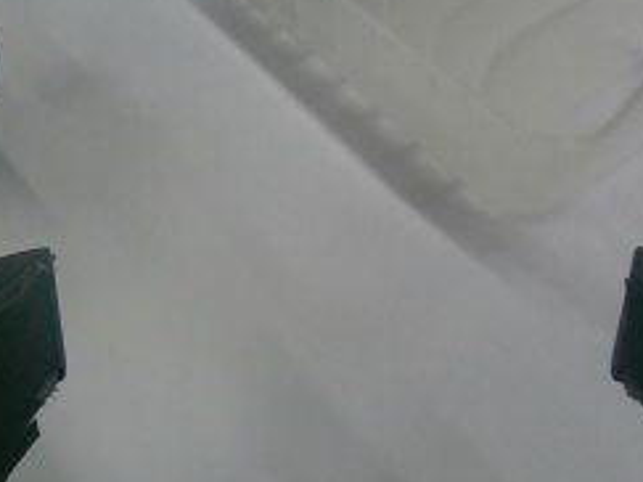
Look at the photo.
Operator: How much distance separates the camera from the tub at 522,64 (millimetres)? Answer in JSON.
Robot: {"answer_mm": 282}
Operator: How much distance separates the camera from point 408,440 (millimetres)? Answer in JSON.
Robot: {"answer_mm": 186}
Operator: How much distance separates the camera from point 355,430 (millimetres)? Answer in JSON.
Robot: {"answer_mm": 187}
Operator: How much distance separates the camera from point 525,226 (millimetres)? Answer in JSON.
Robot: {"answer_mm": 231}
